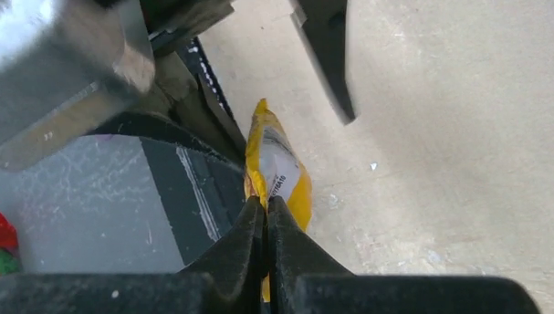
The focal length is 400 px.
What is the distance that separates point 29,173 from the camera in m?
0.53

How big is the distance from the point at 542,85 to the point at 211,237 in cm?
29.7

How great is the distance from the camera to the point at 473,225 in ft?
0.93

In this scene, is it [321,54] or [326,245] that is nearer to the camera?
[321,54]

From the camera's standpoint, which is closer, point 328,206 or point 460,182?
point 460,182

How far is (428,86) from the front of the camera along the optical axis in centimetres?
30.4

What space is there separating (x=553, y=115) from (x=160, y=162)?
34.6 cm

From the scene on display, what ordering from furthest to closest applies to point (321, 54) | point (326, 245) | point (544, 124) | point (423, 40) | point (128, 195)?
1. point (128, 195)
2. point (326, 245)
3. point (423, 40)
4. point (544, 124)
5. point (321, 54)

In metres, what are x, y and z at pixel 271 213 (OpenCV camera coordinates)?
(-0.002, 0.017, 0.121)

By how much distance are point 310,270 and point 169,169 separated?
0.35 m

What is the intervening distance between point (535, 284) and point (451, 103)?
13.6 centimetres

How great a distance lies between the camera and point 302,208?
0.542 ft

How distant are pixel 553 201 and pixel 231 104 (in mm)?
273

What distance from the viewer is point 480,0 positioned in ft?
0.95

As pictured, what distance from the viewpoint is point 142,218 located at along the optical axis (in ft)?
1.40

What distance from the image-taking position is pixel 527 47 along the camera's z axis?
0.27 meters

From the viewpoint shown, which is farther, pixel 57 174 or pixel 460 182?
pixel 57 174

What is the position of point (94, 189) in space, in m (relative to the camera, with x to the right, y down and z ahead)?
(-0.218, 0.039, 0.467)

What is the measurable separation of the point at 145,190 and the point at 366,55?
266 mm

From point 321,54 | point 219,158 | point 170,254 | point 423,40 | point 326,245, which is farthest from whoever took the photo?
point 170,254

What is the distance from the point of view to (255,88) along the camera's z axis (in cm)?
37.7

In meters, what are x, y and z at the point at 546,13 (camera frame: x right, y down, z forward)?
(0.183, -0.097, 0.270)

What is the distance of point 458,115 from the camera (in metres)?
0.29
